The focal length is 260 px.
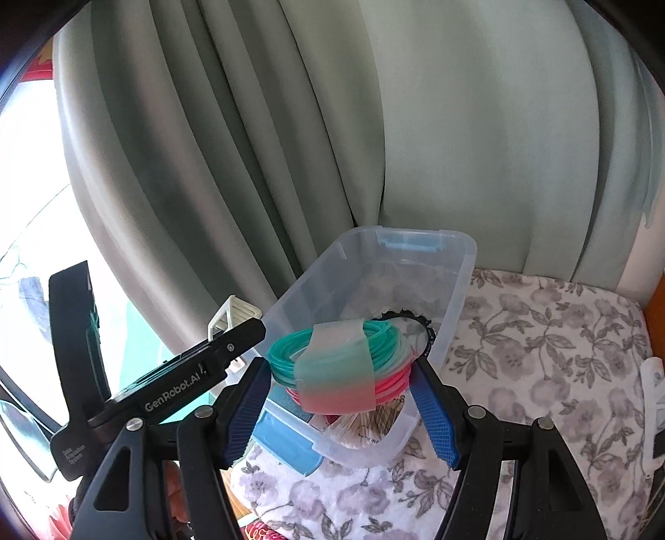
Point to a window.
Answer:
(29,208)

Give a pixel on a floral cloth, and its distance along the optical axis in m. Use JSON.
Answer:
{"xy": [540, 341], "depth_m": 0.298}

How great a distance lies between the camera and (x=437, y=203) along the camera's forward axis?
37.0cm

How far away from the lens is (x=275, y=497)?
0.257m

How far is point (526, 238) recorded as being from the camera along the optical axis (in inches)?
13.22

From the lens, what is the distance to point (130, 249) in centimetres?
21.4

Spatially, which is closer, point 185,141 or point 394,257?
point 185,141

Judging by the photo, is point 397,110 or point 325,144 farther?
point 325,144

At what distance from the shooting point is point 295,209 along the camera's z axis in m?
0.395

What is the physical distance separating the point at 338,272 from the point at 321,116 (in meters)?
0.271

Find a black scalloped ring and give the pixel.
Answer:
(420, 324)

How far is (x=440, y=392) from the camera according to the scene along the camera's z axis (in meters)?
0.081

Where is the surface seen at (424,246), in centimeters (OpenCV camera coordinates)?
(12.4, -6.6, 34.0)

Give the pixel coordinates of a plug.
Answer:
(655, 399)

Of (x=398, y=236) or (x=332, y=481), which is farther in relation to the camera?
(x=398, y=236)

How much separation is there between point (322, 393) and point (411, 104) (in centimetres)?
34.6

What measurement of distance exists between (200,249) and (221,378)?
0.225m

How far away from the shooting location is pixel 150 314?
0.884 ft

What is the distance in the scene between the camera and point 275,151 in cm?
33.3

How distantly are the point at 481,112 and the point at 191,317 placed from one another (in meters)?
0.466

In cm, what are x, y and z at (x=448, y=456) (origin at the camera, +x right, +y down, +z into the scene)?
(3.5, 5.1, 6.1)
